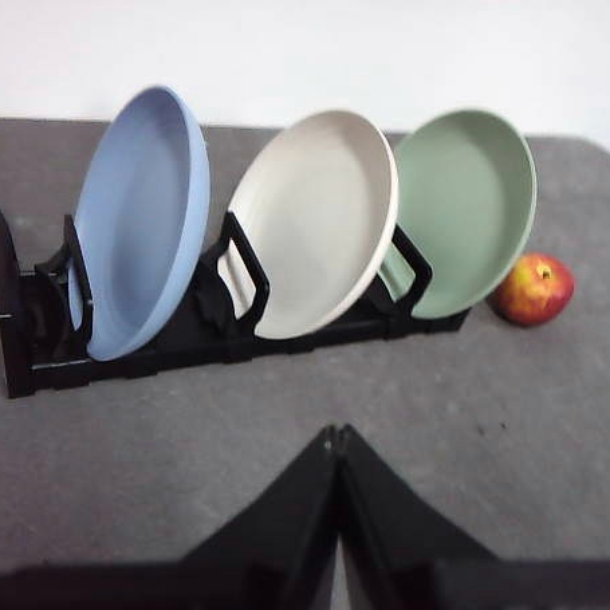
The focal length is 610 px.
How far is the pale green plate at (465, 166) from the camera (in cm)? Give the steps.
Physical size: about 18.5 cm
Edges: (463, 111), (471, 304)
Size in pixels = sqrt((471 - 463)^2 + (304 - 111)^2) = 193 px
Distance = focal length * physical size / size in pixels = 610 * 18.5 / 193 = 58.5 cm
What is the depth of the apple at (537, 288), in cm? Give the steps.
Physical size: about 7.7 cm
Edges: (512, 321), (558, 261)
Size in pixels = sqrt((558 - 512)^2 + (321 - 261)^2) = 76 px
Distance = focal length * physical size / size in pixels = 610 * 7.7 / 76 = 61.8 cm
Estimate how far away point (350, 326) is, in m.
0.551
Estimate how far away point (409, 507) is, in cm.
9.2
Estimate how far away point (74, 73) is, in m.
0.682
